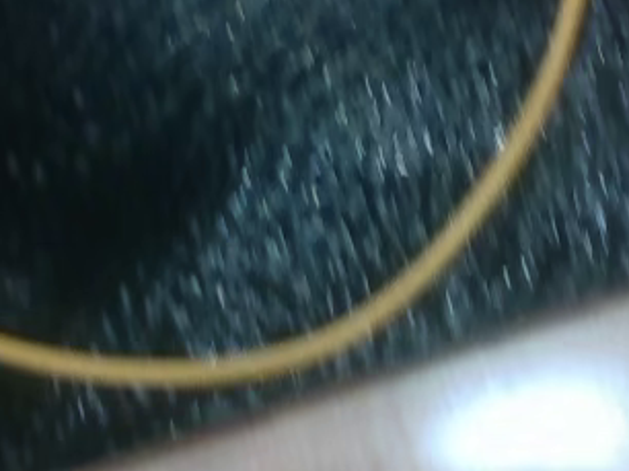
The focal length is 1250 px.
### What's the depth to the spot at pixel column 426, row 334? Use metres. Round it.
0.37

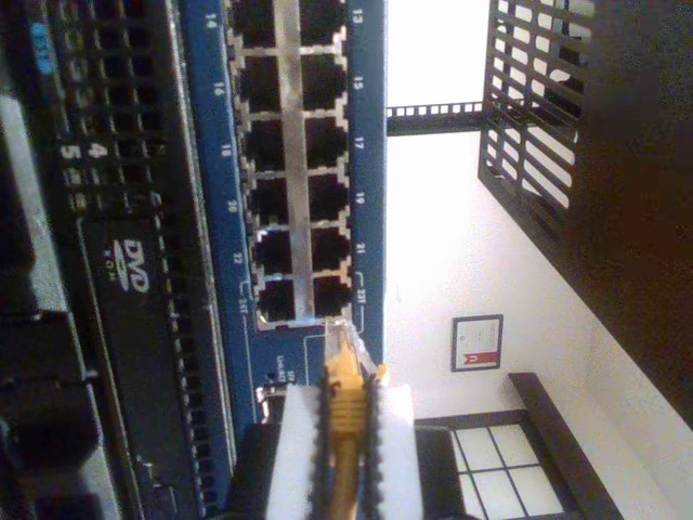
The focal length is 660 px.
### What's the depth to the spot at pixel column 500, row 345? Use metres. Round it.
3.42

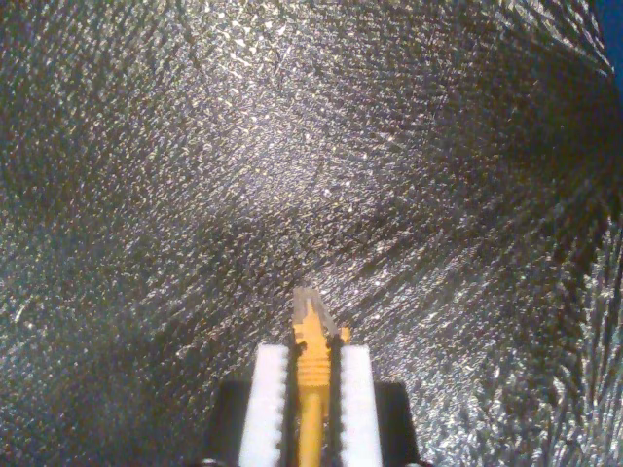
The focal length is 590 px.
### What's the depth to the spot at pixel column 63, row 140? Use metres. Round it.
0.36

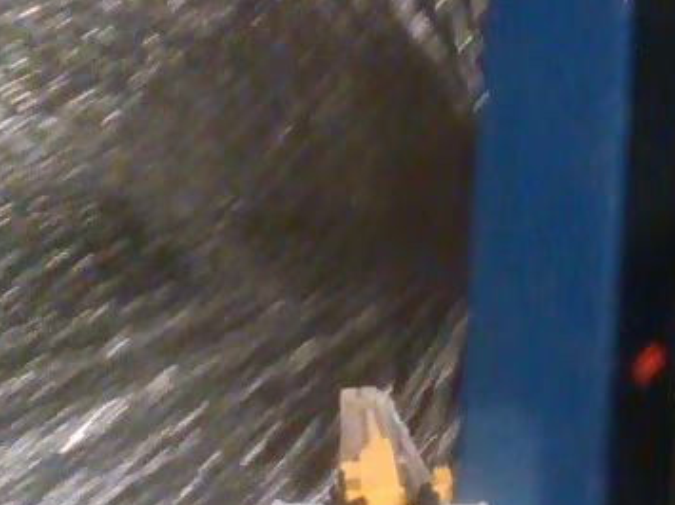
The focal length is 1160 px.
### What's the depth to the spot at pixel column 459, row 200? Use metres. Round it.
0.38

